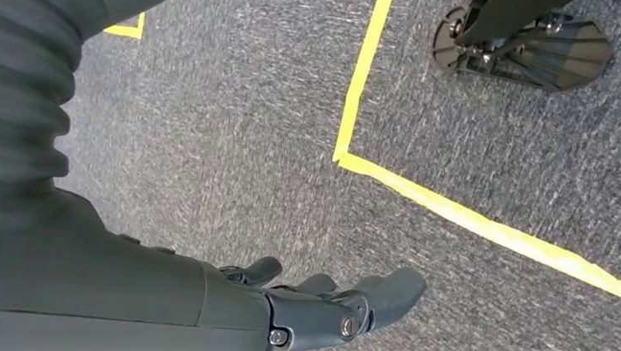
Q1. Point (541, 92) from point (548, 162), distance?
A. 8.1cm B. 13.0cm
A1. A. 8.1cm

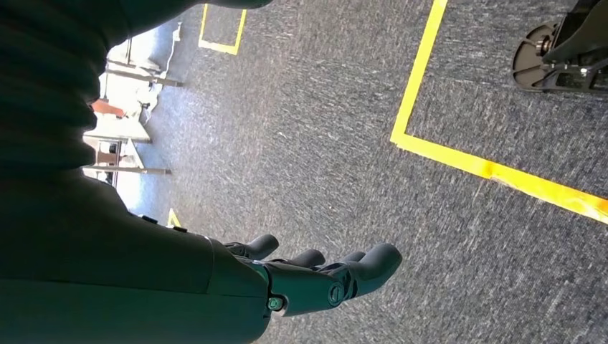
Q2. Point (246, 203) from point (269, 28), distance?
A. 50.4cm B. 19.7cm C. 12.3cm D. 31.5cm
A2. A. 50.4cm

